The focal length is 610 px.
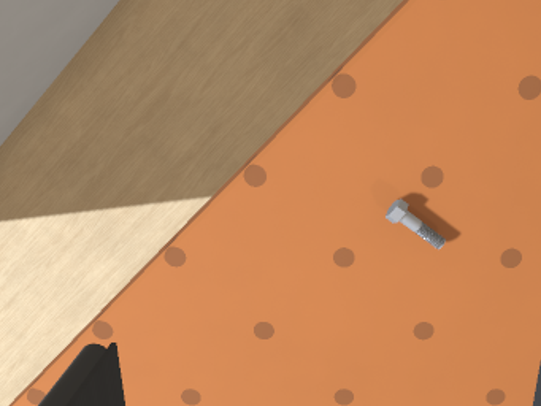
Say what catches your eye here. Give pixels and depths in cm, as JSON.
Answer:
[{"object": "bolt", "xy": [413, 224], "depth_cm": 25.8}]

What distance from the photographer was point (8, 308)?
1.087m

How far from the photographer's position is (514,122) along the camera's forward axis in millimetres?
247

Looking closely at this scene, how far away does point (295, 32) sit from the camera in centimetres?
88.3

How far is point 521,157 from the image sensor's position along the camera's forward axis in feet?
0.822

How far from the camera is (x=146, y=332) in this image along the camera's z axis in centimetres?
30.0
